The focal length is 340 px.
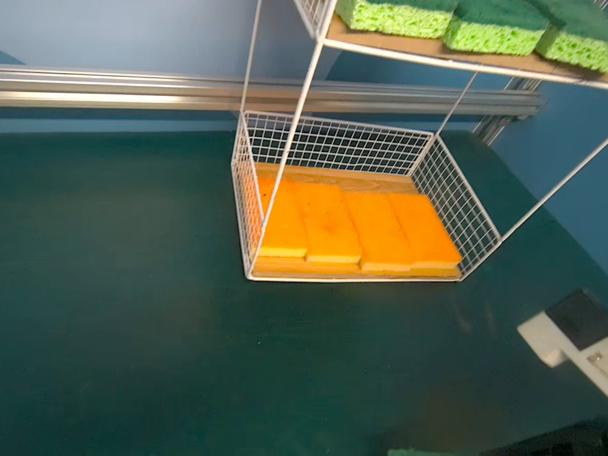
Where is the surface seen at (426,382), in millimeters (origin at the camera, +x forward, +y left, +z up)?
(372, -127, -154)

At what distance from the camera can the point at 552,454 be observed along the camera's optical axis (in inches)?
9.55

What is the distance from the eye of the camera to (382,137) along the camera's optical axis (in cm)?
61.3

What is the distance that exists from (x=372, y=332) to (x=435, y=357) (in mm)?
74

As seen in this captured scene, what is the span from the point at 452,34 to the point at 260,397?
29.7 centimetres

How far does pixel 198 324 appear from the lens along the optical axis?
1.066 ft

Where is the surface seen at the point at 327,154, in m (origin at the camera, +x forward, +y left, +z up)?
(0.550, -0.032, 0.102)

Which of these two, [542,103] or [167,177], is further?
[542,103]

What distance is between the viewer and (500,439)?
1.185 feet

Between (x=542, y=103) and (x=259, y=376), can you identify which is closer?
(x=259, y=376)

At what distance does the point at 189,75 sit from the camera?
1.463 feet

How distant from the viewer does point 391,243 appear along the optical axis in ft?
1.441

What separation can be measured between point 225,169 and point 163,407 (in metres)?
0.296

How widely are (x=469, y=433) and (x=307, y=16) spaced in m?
0.379

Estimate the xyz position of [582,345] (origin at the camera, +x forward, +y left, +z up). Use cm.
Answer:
(22.8, -16.8, -6.8)

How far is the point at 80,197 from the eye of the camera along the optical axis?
14.46 inches

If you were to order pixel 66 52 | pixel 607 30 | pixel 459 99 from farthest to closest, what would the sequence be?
1. pixel 459 99
2. pixel 66 52
3. pixel 607 30

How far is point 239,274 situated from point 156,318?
0.328 feet

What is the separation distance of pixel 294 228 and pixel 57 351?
10.30 inches

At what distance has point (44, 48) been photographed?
0.375 m

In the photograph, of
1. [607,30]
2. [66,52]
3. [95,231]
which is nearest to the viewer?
[607,30]

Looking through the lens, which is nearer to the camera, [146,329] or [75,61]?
[146,329]

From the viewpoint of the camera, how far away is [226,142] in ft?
1.652
